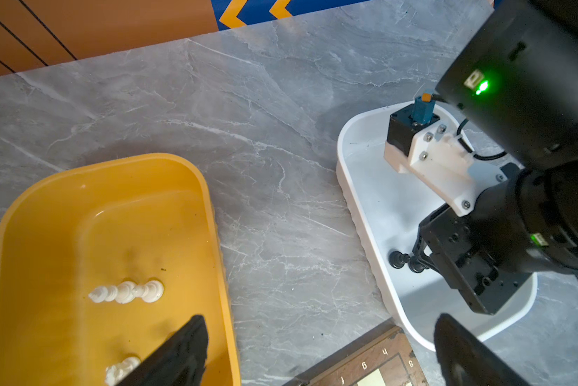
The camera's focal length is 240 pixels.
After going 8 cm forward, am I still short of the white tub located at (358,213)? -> yes
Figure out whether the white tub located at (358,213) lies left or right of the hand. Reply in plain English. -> Relative to the gripper, the white tub located at (358,213) is on the right.
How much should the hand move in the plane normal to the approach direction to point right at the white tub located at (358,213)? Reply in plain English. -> The sideways and vertical offset from the gripper's axis to the white tub located at (358,213) is 4.1 cm to the right and 4.4 cm down.
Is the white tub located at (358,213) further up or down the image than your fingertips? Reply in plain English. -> The white tub located at (358,213) is further up in the image.
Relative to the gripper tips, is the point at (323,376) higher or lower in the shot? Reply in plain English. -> The point at (323,376) is lower in the shot.
